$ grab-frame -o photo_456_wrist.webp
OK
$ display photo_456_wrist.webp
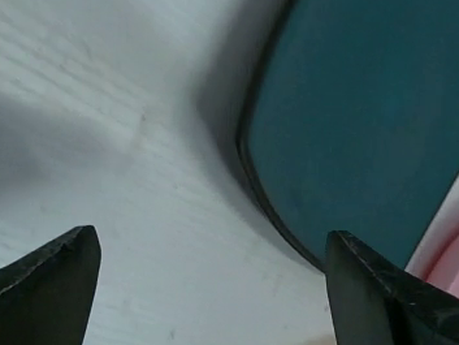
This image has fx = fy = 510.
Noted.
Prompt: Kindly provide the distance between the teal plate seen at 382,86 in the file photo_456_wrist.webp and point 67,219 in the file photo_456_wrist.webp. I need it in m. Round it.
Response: About 0.16 meters.

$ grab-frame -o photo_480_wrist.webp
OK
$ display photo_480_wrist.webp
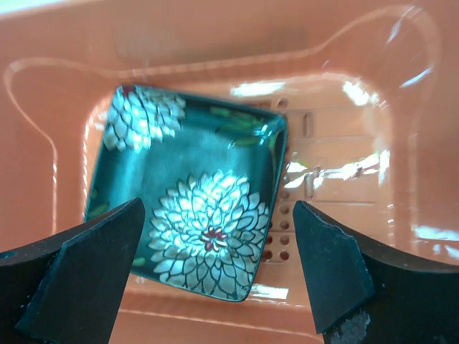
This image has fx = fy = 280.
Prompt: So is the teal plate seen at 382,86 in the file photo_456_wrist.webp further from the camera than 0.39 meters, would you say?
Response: No.

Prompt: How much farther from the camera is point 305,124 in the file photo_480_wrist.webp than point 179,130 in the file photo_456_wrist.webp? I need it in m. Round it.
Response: 0.09 meters.

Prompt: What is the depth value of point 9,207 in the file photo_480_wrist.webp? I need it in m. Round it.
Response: About 0.27 meters.

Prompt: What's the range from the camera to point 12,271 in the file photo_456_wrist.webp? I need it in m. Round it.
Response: About 0.11 meters.

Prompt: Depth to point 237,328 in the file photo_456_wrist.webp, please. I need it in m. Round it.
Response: About 0.25 meters.

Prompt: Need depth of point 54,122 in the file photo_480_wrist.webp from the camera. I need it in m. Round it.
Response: About 0.31 meters.

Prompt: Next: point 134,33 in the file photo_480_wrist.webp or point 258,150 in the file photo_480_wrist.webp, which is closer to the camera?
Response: Point 134,33 in the file photo_480_wrist.webp.

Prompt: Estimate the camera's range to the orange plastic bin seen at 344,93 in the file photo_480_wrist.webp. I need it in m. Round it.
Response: About 0.28 meters.

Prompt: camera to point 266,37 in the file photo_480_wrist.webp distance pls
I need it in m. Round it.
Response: About 0.23 meters.

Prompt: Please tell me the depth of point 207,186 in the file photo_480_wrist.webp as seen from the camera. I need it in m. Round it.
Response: About 0.30 meters.

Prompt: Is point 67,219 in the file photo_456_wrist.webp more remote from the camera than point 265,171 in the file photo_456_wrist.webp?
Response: No.

